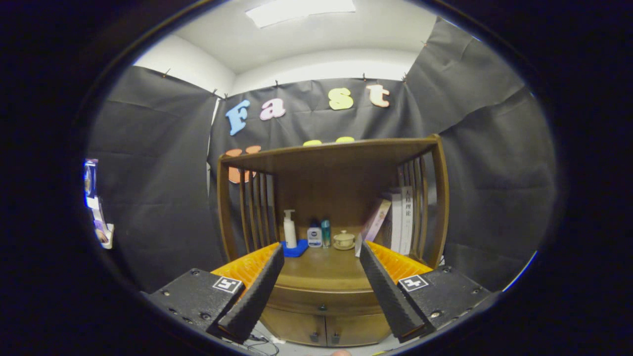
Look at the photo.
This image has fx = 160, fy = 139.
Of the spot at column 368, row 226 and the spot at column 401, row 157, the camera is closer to the spot at column 401, row 157.
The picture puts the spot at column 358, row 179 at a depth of 63.8 centimeters.
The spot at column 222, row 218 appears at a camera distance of 36.5 centimeters.
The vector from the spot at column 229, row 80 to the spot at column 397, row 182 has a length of 240.6 centimeters.
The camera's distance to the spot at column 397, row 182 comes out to 60.2 centimeters.
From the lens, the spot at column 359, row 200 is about 63.3 centimeters away.
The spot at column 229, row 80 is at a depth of 148.3 centimeters.
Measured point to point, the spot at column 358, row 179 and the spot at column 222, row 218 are 51.0 centimeters apart.
